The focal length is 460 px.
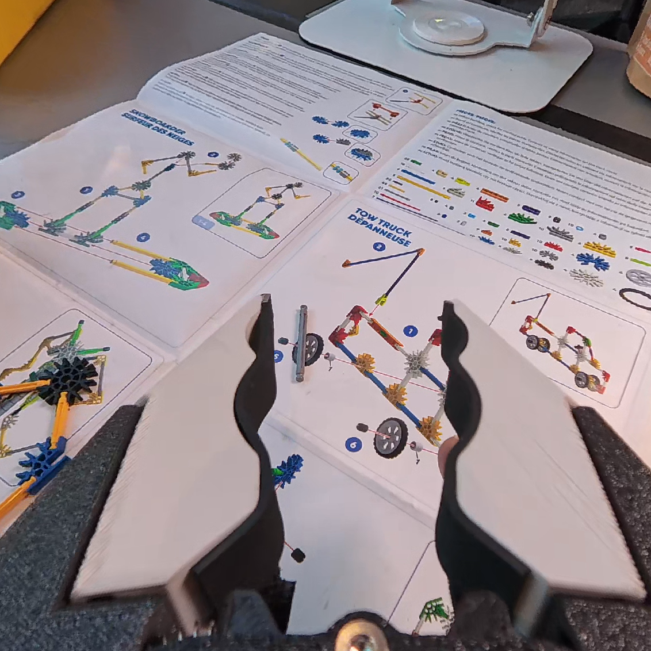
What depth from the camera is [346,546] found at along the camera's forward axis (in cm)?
16.3

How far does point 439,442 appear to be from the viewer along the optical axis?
0.611 feet

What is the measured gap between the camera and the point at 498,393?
0.094 m

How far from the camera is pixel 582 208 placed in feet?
0.911

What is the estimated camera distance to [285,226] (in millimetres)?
269

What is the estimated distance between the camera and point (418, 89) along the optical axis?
36.4 cm

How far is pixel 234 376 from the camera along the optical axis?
10.2cm

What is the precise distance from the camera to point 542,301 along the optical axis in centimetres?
23.1

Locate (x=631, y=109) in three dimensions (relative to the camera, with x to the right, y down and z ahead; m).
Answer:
(0.236, -0.165, 0.348)

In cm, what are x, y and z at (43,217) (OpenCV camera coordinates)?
(-15.5, -5.9, 27.6)

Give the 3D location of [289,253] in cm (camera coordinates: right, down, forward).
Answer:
(-1.8, -3.8, 25.6)

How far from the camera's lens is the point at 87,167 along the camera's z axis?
11.96 inches
